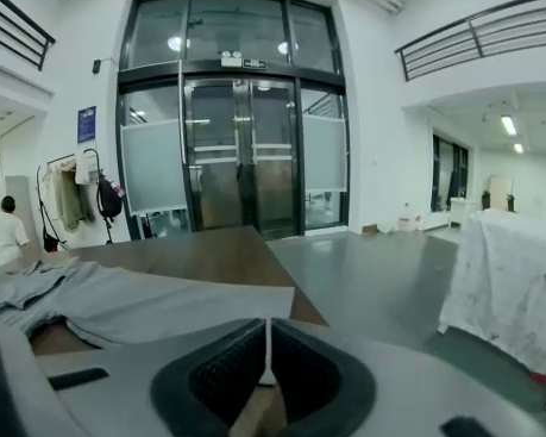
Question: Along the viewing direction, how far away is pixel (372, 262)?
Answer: Roughly 5.9 ft from the viewpoint.

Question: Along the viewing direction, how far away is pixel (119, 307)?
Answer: Roughly 0.6 ft from the viewpoint.

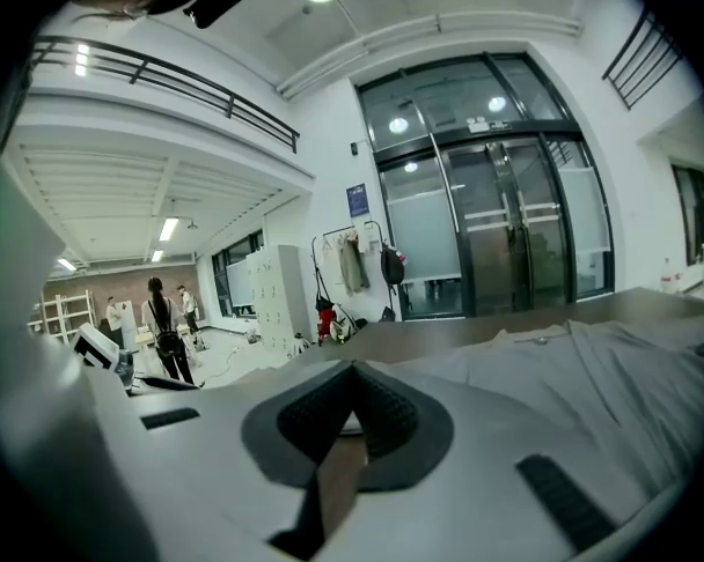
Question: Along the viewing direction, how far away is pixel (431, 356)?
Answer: Roughly 1.2 ft from the viewpoint.

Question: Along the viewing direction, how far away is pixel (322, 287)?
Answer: Roughly 8.4 ft from the viewpoint.

